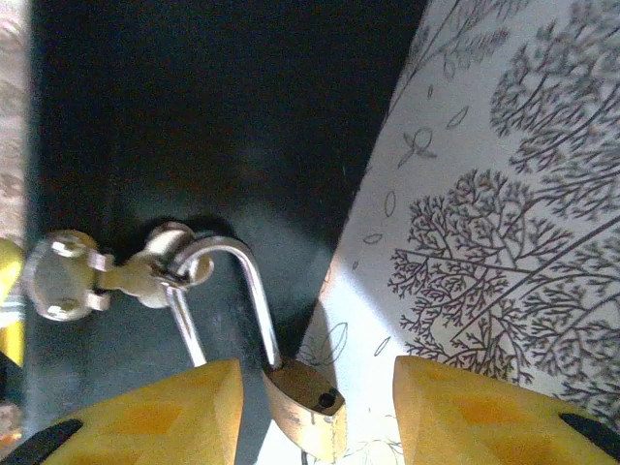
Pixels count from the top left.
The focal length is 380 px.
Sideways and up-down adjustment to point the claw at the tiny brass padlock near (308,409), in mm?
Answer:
2 millimeters left, 22 millimeters down
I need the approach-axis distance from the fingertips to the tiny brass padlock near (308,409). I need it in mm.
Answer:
9 millimeters
